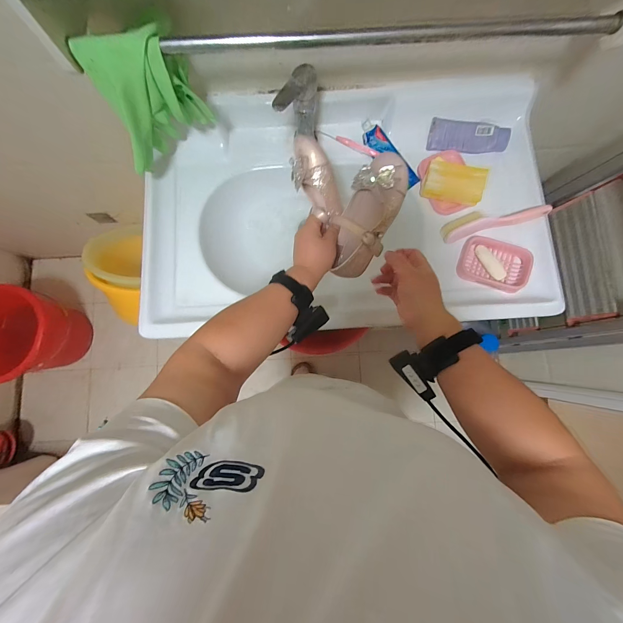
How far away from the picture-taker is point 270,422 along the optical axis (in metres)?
0.226

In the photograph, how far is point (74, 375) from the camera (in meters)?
1.296

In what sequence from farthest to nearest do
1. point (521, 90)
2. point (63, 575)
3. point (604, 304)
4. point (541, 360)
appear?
point (541, 360) → point (604, 304) → point (521, 90) → point (63, 575)

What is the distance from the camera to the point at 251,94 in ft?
1.894

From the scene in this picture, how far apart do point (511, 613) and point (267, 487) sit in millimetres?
140

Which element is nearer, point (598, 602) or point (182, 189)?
point (598, 602)

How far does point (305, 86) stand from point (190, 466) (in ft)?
1.825

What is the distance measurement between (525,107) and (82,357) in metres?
1.759

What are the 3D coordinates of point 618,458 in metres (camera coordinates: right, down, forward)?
(1.523, 0.730, 1.440)

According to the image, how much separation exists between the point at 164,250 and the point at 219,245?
0.349ft

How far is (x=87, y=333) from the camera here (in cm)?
131.6

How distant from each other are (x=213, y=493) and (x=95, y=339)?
1.516m

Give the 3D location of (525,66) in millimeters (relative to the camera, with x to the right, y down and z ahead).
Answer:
(400, -457, 541)

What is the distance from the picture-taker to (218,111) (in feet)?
1.916

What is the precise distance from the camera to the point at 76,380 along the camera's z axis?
1.305m

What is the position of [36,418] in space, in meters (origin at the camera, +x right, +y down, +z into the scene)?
(-1.167, 0.454, 1.230)

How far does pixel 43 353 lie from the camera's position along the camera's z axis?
1079 mm

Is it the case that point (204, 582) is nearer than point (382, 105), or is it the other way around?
point (204, 582)

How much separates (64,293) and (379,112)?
1552mm

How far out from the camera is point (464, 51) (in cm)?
53.9

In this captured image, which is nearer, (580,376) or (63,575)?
(63,575)

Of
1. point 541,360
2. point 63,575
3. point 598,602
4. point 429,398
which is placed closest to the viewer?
point 63,575

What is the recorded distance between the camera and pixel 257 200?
0.660 meters
